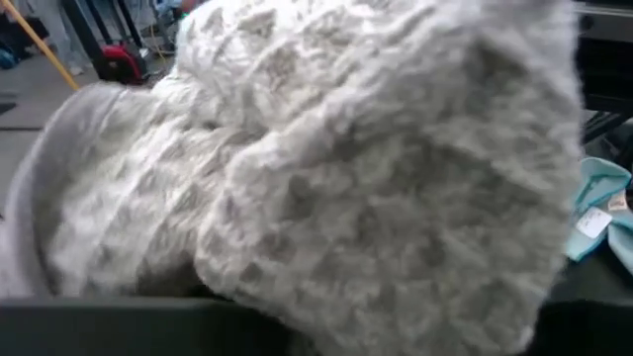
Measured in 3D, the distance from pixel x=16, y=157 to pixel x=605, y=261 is 3.64 metres.
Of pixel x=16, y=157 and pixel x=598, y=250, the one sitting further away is pixel x=16, y=157.
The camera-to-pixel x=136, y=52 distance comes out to 3.58 metres.
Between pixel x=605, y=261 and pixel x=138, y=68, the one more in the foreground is pixel x=605, y=261.
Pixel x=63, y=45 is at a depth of 4.14 metres.
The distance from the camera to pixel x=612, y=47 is 0.12 metres.
